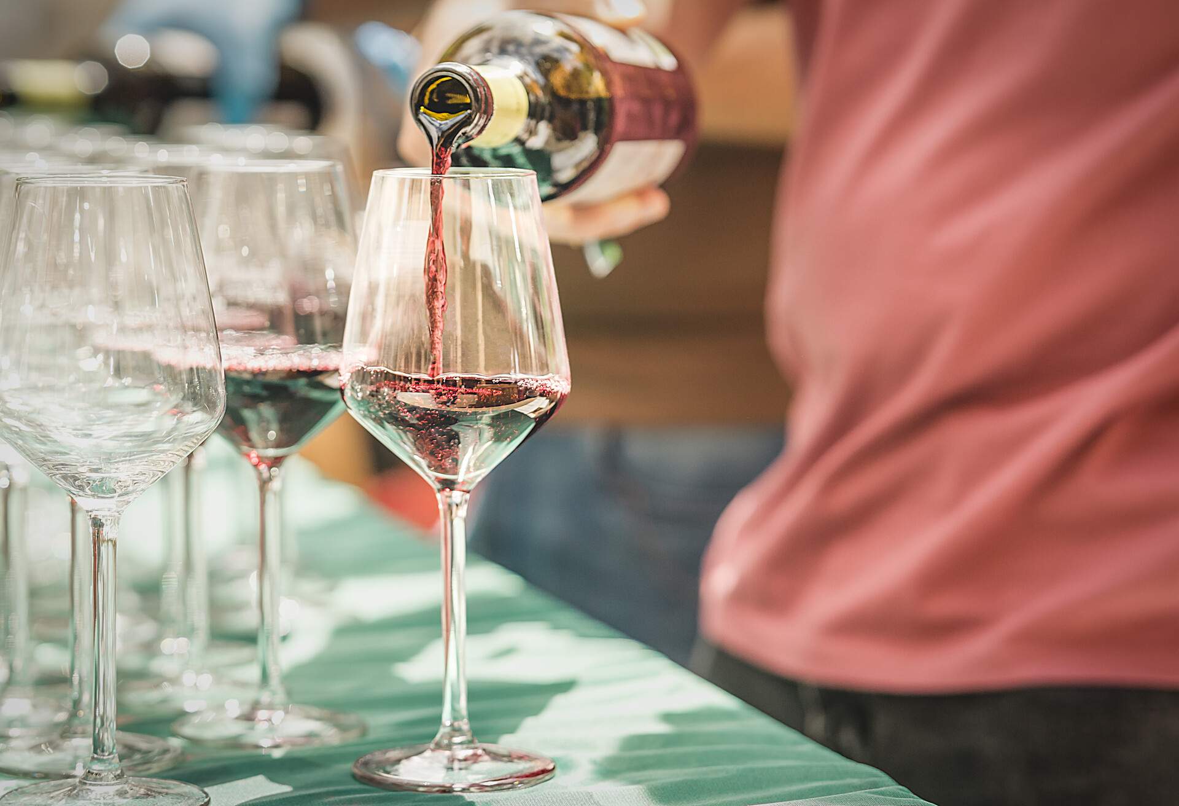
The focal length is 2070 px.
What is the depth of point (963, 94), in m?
1.05
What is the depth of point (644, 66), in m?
0.97
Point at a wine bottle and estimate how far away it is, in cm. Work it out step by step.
Position in the image: (560, 104)
Edges: (414, 85), (694, 123)
Span in the image = √((694 − 414)² + (123 − 85)²) = 283 px
Physical span ≈ 12.4 cm
Distance = focal length × physical span ÷ span in the image = 2070 × 12.4 ÷ 283 = 90.7 cm
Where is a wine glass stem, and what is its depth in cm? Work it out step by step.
Position in the image: (103, 652)
Edges: (103, 781), (105, 512)
Span in the image = √((105 − 103)² + (781 − 512)²) = 269 px
Physical span ≈ 9.3 cm
Distance = focal length × physical span ÷ span in the image = 2070 × 9.3 ÷ 269 = 71.6 cm
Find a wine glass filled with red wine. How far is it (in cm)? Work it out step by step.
Position in the image: (454, 395)
Edges: (454, 169), (454, 787)
Span in the image = 787 − 169 = 618 px
Physical span ≈ 22.0 cm
Distance = focal length × physical span ÷ span in the image = 2070 × 22.0 ÷ 618 = 73.7 cm
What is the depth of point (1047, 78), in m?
1.01
